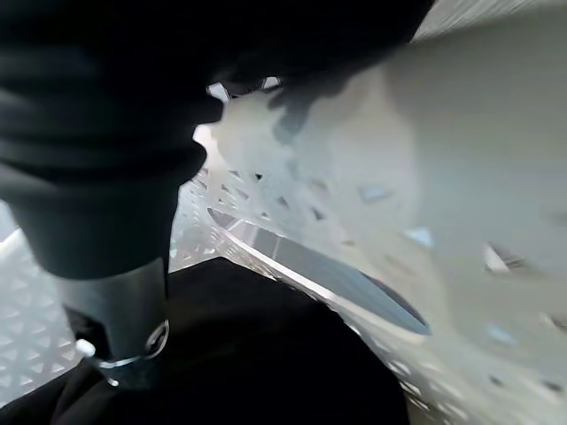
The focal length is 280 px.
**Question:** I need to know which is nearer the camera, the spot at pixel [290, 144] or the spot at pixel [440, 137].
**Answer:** The spot at pixel [440, 137].

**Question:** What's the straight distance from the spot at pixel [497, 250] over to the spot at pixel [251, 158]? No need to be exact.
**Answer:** 3 inches.

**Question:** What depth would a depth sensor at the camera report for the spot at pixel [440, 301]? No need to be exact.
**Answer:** 3 inches.

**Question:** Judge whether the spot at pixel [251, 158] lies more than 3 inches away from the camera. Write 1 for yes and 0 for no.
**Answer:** 1

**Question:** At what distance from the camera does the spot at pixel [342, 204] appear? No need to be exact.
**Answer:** 3 inches.

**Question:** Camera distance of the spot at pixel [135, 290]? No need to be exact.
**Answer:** 3 inches.

